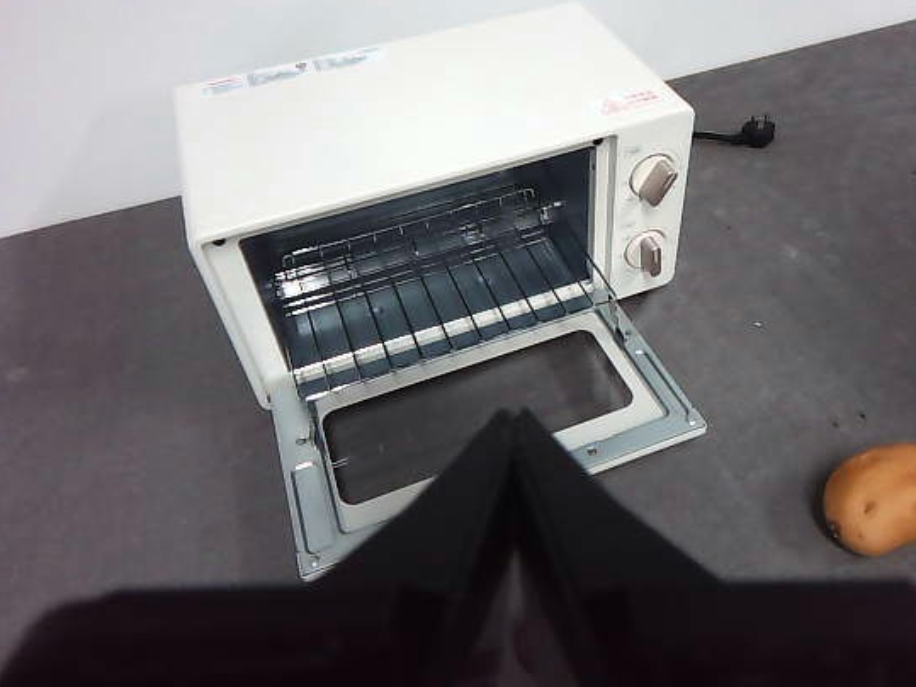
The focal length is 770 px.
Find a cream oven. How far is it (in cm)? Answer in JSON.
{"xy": [422, 210], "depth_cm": 71.7}
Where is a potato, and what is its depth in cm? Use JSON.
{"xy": [891, 495], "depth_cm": 49.1}
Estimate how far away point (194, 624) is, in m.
0.05
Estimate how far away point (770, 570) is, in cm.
51.6
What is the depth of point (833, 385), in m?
0.62
